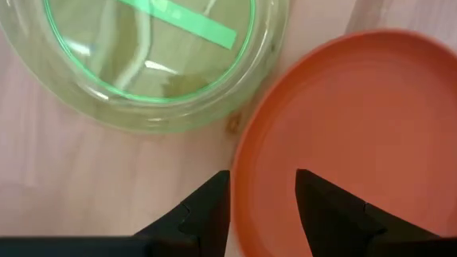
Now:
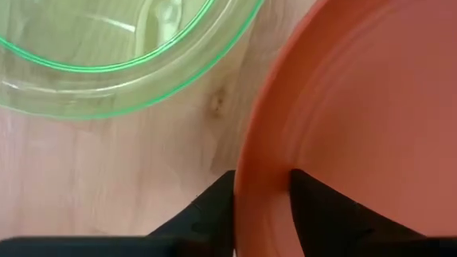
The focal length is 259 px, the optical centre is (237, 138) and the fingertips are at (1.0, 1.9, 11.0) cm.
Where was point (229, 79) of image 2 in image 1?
[244, 109]
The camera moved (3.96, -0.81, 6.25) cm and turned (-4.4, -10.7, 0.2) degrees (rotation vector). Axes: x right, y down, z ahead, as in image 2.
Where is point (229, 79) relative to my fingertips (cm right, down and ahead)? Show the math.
Same point in image 1: (244, 109)
Lens distortion: small
Corrected for the turn = (244, 109) rotated by (4.4, 10.7, -0.2) degrees = (293, 88)
Parallax in x = 293 - 229 = 64 px
Pixels from centre = 293 - 237 = 56 px
Depth = (focal length * move right - pixels from centre * move ahead) / parallax = (259 * 3.96 - 56 * 6.25) / 64 = (1025.64 - 350) / 64 = 675.64 / 64 = 10.6 cm
Right of the camera = (x - centre x) * depth / focal length = (229 - 237) * 10.6 / 259 = -0.3 cm
Down from the camera = (y - centre y) * depth / focal length = (79 - 138) * 10.6 / 259 = -2.4 cm
From the fingertips = (right, down, depth) - fingertips = (-0.3, -2.4, 10.6) - (1.0, 1.9, 11.0) = (-1.3, -4.3, -0.4) cm
If I closed now, would that point be between the fingertips? no
